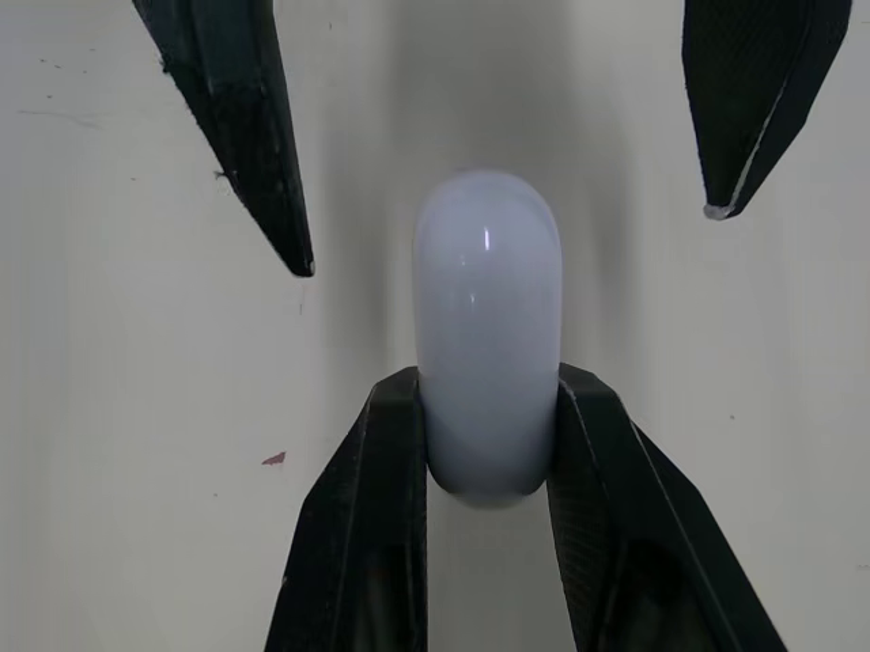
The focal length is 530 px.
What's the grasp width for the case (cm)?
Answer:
2.1
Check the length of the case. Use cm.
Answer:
4.9
